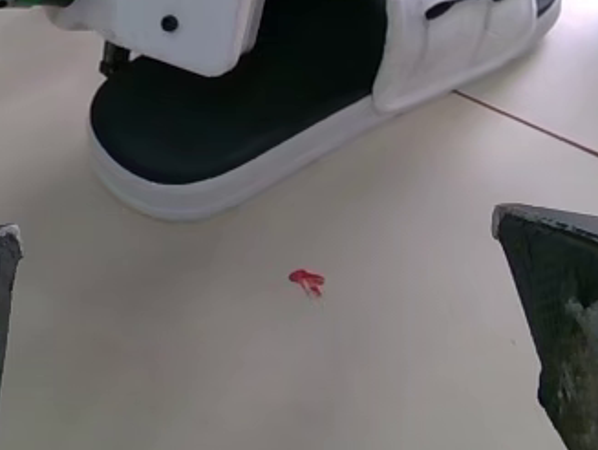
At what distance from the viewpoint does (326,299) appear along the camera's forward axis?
25.5cm

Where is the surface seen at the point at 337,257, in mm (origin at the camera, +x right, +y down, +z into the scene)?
(13, 11, 266)

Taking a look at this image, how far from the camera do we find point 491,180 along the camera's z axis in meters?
0.29

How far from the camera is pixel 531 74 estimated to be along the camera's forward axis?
1.129 feet

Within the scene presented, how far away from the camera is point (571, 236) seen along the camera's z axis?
0.09 meters

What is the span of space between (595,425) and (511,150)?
0.24 meters

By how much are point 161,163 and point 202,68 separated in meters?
0.05

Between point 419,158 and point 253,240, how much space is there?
0.08 meters

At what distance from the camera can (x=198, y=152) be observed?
0.878 feet

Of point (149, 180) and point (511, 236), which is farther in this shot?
point (149, 180)

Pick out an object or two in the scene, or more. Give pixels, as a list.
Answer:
- sandal [247,86]

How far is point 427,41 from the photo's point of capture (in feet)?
0.94

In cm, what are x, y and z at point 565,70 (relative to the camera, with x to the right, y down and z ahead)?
(12.5, -7.4, 34.9)

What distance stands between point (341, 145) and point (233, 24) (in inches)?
3.53

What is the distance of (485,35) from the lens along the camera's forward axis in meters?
0.32

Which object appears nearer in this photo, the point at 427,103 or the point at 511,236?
the point at 511,236

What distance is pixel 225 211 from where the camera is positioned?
27.4 centimetres
